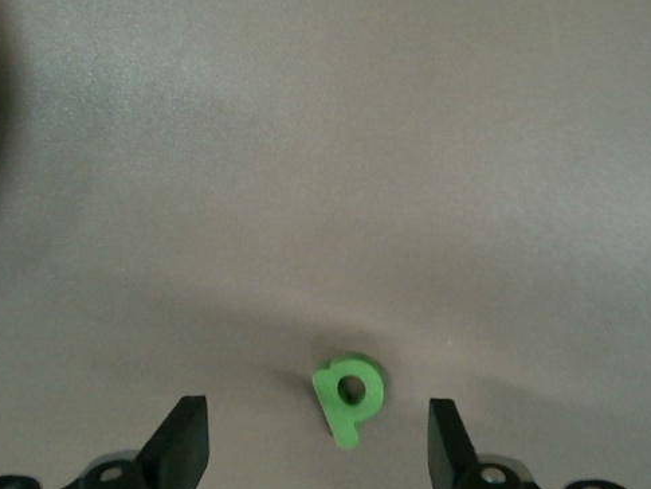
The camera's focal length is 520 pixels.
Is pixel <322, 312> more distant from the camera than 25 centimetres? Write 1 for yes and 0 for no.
0
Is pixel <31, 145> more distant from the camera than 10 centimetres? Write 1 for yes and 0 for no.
1
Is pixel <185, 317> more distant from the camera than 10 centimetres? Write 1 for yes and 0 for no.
1
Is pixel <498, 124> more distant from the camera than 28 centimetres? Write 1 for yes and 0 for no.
0
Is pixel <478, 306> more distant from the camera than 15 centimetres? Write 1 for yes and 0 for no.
1
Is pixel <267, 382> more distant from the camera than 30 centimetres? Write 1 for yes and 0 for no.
0
